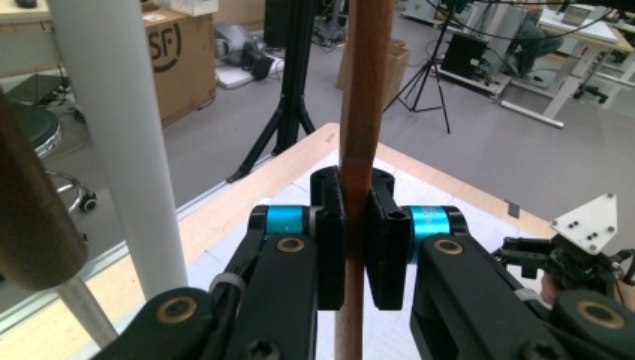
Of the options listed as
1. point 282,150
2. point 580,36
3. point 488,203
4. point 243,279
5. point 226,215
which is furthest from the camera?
point 580,36

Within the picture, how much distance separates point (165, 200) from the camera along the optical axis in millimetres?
115

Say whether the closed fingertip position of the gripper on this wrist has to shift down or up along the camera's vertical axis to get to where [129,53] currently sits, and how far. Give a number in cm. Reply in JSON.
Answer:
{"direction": "up", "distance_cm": 4.0}

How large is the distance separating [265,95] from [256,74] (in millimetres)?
227

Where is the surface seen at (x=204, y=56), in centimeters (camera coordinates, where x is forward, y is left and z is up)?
(183.2, 63.6, 69.2)

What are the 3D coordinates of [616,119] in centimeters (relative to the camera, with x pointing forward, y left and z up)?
(294.8, -274.5, 54.0)

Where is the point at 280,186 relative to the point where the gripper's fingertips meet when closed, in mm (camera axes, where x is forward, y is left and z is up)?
(474, 75, -8)

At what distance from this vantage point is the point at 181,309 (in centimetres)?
5.5

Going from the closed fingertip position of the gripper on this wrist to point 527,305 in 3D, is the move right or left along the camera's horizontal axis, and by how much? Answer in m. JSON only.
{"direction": "right", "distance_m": 0.028}

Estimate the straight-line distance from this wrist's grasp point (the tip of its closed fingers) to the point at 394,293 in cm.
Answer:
3.9

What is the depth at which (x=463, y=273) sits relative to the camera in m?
0.063

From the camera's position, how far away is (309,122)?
158.4 centimetres

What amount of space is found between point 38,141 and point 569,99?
13.355 feet

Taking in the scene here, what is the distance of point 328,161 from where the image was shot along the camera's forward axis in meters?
0.663

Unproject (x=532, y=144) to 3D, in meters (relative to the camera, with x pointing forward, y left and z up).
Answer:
(2.280, -1.529, 0.238)

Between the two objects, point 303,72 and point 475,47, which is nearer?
point 303,72

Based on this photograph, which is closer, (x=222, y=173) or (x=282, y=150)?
(x=222, y=173)

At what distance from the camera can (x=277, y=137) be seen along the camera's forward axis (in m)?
1.630

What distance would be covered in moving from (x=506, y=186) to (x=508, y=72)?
7.024 feet

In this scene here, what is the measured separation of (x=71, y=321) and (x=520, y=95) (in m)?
3.623

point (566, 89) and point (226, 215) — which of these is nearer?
point (226, 215)

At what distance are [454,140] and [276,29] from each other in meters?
1.766

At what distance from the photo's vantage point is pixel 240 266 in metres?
0.071

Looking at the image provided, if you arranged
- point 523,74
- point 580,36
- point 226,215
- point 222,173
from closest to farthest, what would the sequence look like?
1. point 226,215
2. point 222,173
3. point 580,36
4. point 523,74

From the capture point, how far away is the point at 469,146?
6.933 feet

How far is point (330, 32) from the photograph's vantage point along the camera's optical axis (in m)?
3.329

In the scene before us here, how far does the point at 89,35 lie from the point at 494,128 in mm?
2699
